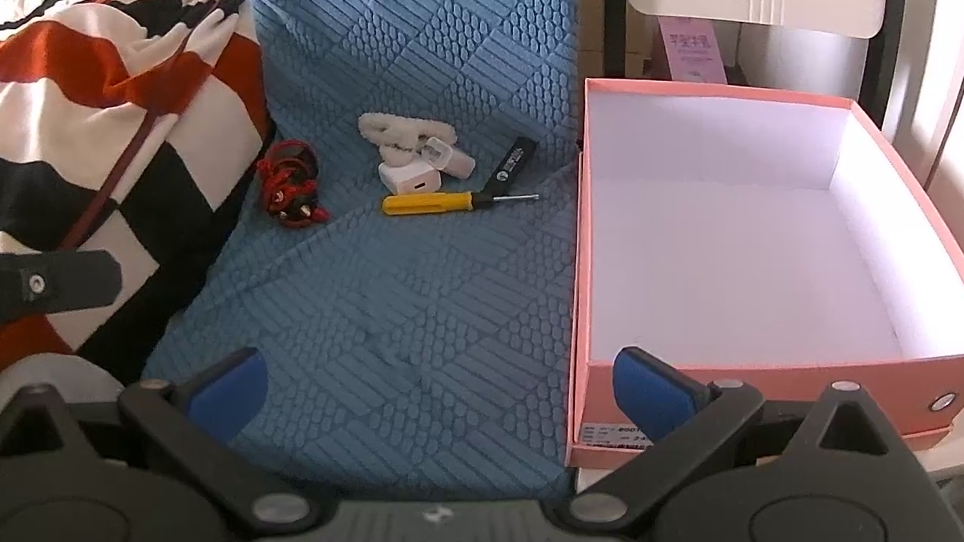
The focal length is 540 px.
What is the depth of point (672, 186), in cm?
51.8
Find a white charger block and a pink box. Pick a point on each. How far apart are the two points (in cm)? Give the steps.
White charger block: pixel (414, 178), depth: about 55.8 cm
Pink box: pixel (758, 237), depth: about 45.3 cm
Difference across the image: about 33.6 cm
Depth difference = 55.8 - 45.3 = 10.5 cm
Total distance = sqrt(difference across the image^2 + depth difference^2) = sqrt(33.6^2 + 10.5^2) = 35.2 cm
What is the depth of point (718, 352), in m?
0.373
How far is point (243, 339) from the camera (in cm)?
46.5
